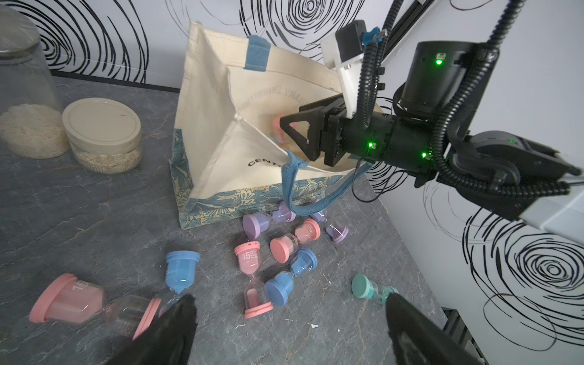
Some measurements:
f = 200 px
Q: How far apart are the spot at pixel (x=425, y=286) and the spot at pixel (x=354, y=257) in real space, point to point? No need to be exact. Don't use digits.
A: twenty-seven centimetres
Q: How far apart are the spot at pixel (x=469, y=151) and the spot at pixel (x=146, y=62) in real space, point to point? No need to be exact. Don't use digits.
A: fifty-six centimetres
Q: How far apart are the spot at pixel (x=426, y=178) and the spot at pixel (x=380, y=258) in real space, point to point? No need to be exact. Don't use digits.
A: thirty-seven centimetres
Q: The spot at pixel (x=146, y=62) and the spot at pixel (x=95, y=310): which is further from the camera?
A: the spot at pixel (x=146, y=62)
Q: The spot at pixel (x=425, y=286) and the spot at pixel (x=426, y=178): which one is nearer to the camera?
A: the spot at pixel (x=426, y=178)
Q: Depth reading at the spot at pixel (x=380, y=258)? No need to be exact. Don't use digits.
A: fifty-three centimetres
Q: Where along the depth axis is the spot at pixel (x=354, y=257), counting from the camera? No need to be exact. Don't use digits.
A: forty-nine centimetres
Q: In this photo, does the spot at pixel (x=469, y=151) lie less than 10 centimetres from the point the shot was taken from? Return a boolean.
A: false
